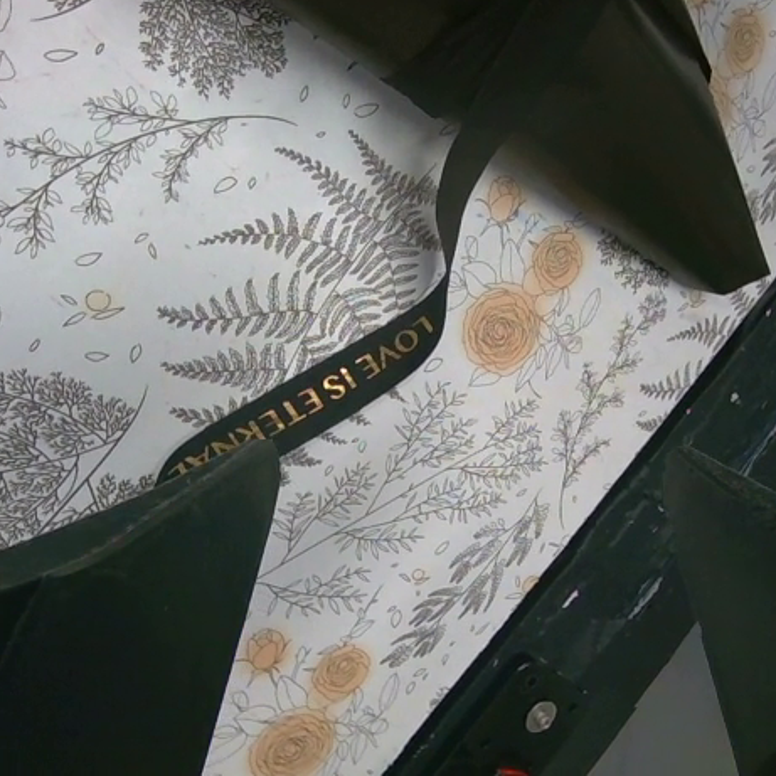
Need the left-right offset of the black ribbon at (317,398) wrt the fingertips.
left 61mm
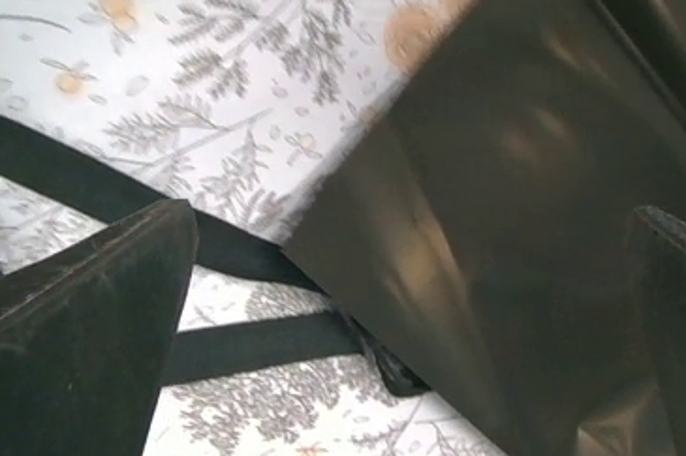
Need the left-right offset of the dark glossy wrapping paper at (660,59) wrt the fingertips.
right 165mm
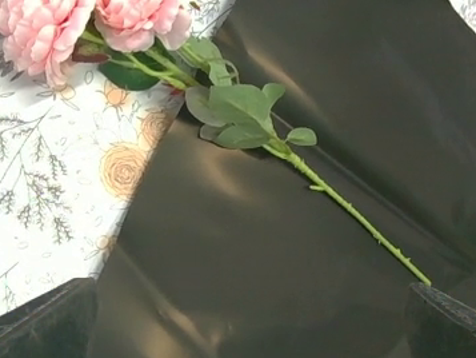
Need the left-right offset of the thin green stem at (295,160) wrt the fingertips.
right 34mm
